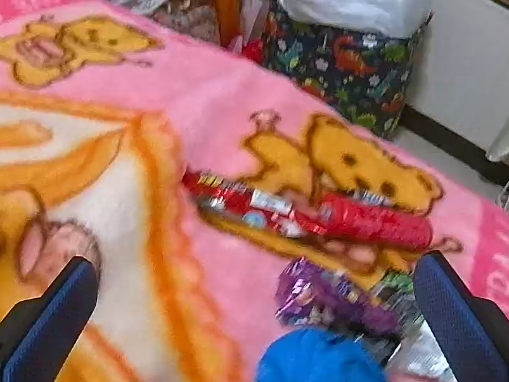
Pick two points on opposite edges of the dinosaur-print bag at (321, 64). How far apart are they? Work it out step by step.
True size: about 48.1 cm
Endpoints: (264, 53), (408, 83)
Apparent size = sqrt((408 - 264)^2 + (83 - 53)^2) = 147 px
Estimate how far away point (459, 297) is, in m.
0.082
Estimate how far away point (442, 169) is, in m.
1.358
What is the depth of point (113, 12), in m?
0.553
